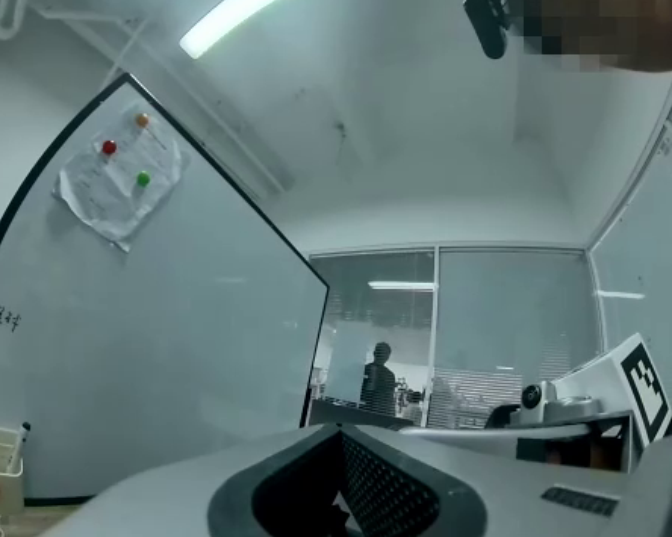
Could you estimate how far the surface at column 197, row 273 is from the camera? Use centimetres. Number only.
56.1
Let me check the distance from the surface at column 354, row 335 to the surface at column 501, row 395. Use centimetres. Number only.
121.7
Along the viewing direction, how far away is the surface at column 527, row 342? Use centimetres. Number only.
128.8
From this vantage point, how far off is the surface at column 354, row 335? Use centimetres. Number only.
184.7
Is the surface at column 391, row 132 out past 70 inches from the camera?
Yes.
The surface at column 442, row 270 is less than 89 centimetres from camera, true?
No.
